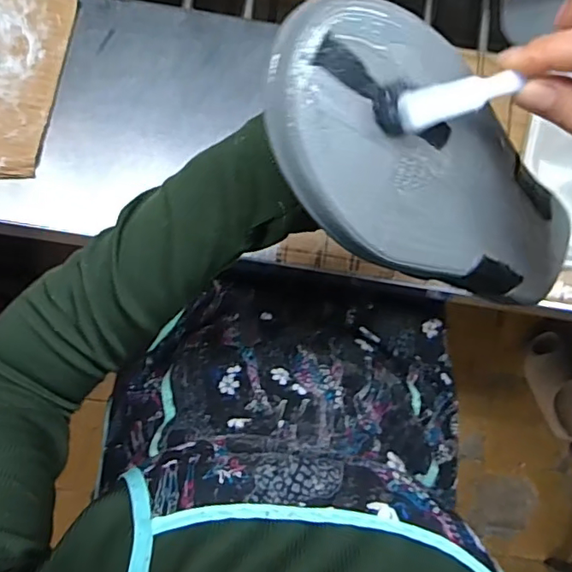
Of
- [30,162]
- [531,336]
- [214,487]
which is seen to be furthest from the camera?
[531,336]

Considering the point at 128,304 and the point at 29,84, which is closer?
the point at 128,304

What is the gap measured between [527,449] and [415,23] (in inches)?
49.90

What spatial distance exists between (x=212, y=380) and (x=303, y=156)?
0.305m

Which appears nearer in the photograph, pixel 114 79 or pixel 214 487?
pixel 214 487

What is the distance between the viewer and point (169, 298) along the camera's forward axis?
319 millimetres

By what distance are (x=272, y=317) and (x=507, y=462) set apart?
3.153ft

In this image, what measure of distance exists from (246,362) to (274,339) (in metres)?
0.040

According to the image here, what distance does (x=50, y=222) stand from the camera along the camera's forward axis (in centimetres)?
49.4

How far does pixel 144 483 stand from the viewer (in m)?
0.273

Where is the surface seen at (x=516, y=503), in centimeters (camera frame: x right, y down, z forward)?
(54.4, 51.3, 126.8)

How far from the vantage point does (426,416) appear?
0.526 meters

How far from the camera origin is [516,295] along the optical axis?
0.340m

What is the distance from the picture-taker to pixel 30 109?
0.491 meters

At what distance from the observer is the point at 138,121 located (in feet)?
1.659

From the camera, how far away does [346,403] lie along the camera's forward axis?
0.477m

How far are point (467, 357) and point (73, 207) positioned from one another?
1.077 meters

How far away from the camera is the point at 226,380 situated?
47.5cm

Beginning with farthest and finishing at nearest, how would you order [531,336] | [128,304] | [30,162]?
[531,336], [30,162], [128,304]

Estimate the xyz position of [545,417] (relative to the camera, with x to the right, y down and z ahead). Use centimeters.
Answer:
(59.5, 30.3, 124.6)

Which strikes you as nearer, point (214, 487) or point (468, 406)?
point (214, 487)

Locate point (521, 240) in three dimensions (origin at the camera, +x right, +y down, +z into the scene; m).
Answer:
(0.138, -0.026, 0.324)

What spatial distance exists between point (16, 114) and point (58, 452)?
325 mm
